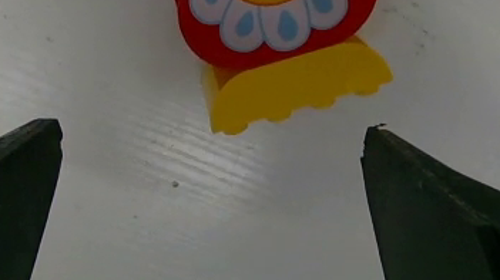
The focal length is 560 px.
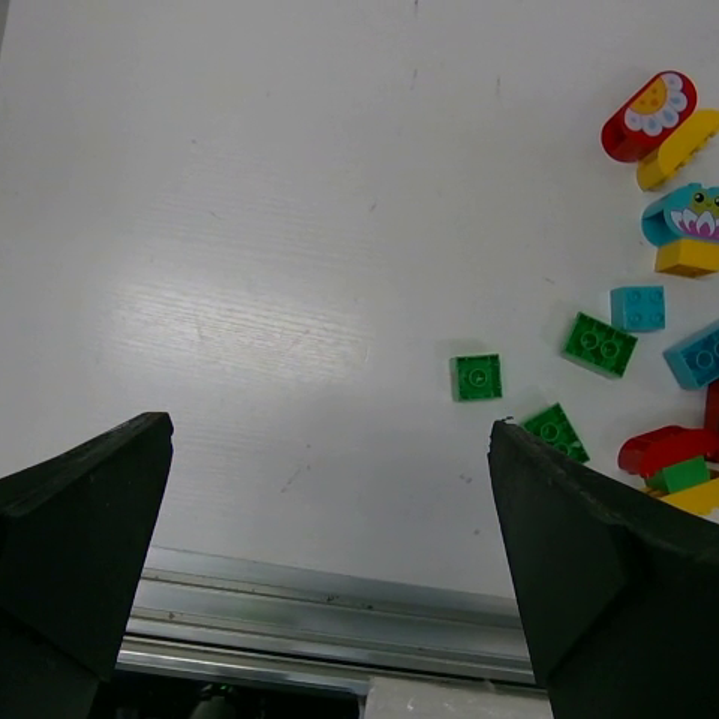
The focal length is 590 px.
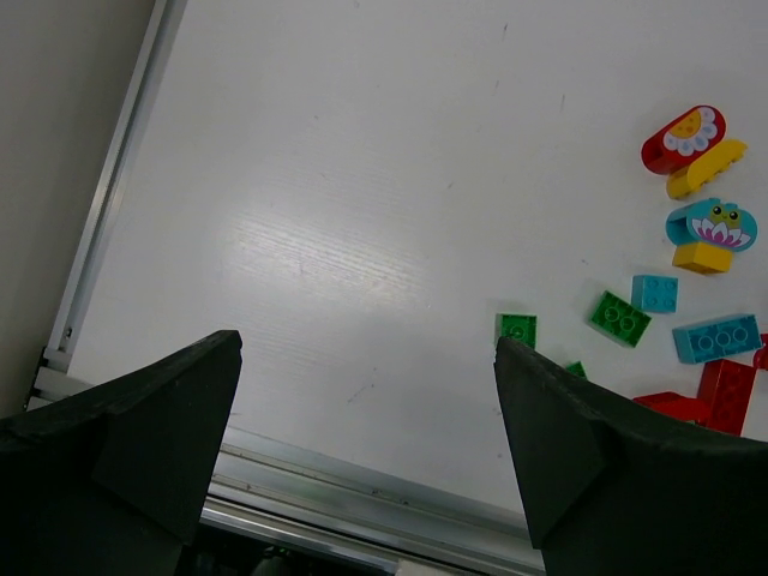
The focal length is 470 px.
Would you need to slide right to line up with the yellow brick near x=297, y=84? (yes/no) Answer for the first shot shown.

yes

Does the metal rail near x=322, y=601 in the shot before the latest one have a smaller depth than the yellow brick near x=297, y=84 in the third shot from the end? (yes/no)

no

